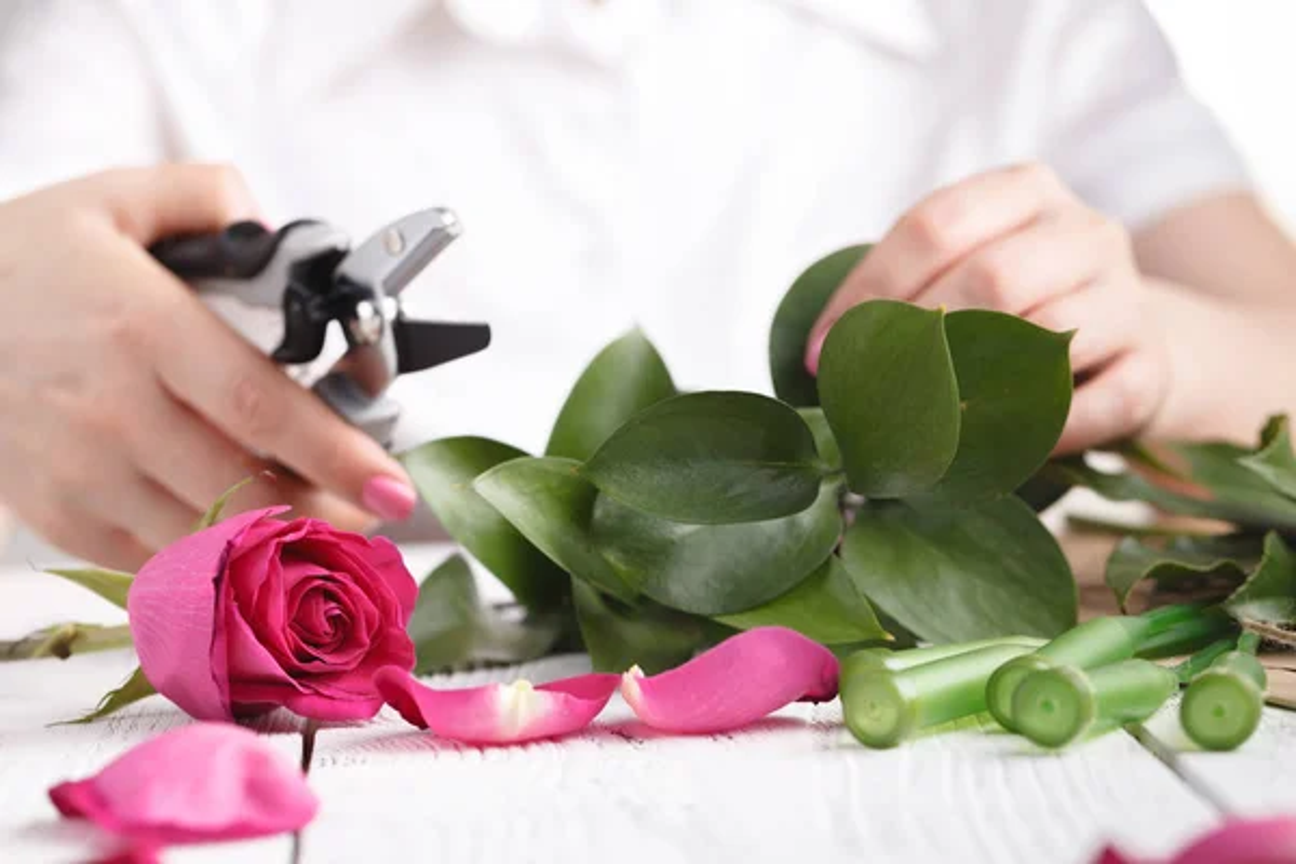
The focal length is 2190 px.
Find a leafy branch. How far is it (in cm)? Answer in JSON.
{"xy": [780, 493], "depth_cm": 51.7}
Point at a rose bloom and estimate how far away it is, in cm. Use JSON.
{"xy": [273, 618], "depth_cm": 47.7}
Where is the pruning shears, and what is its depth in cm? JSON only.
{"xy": [327, 294], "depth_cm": 63.3}
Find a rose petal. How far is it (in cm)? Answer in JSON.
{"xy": [193, 789], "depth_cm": 42.0}
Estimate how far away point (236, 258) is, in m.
0.657
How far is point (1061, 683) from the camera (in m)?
0.453
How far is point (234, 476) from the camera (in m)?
0.710
